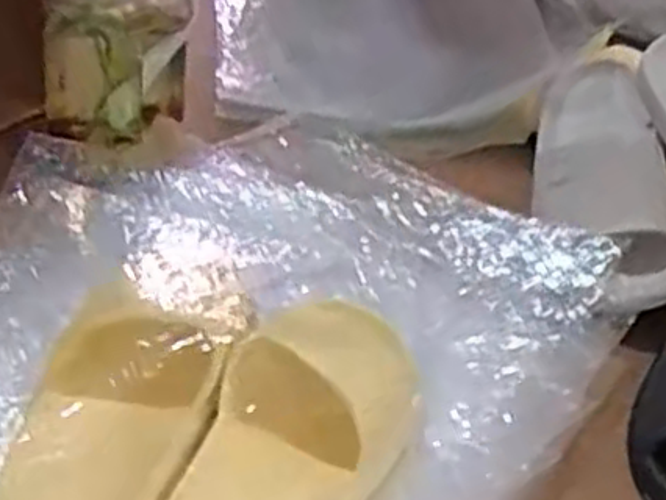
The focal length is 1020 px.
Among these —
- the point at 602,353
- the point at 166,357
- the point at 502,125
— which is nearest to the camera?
the point at 166,357

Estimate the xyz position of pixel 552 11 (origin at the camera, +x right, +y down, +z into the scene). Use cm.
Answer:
(25.6, -27.8, 121.3)

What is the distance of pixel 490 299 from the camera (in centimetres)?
69.9

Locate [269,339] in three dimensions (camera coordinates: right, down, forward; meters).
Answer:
(-0.035, 0.050, 0.563)

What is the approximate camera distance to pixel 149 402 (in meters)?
0.56

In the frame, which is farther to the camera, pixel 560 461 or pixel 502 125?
pixel 502 125

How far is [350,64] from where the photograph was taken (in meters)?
0.93

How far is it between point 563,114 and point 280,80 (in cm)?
24.4

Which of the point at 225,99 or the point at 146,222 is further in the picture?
the point at 225,99

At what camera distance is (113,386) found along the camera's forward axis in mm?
553

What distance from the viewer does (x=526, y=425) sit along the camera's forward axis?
62.4 cm

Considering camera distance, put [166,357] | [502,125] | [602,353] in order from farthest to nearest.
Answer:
[502,125], [602,353], [166,357]

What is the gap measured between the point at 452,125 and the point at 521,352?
27.9cm

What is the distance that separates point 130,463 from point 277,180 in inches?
11.96

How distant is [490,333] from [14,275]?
313 millimetres

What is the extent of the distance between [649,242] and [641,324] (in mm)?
61

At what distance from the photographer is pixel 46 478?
514 mm

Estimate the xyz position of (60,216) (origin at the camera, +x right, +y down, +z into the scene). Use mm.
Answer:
(-185, -23, 687)

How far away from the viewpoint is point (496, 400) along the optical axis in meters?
0.64

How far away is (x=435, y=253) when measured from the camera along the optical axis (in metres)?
0.74

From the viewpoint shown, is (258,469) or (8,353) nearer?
(258,469)

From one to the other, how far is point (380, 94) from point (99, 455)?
0.49 metres

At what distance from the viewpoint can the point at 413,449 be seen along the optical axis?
58.8 centimetres
